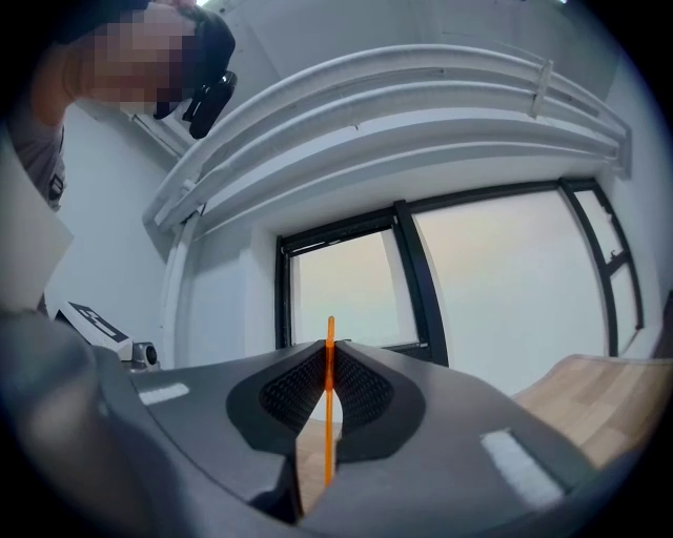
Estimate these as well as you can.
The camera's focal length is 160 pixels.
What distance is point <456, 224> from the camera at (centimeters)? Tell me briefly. Looks like 83.5 centimetres.
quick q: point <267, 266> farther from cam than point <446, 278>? Yep
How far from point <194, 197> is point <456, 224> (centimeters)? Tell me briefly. Roughly 173.7 centimetres in a straight line.
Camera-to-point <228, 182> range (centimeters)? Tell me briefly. 78.4 centimetres or so.
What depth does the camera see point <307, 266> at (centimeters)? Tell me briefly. 107.5 centimetres, roughly.
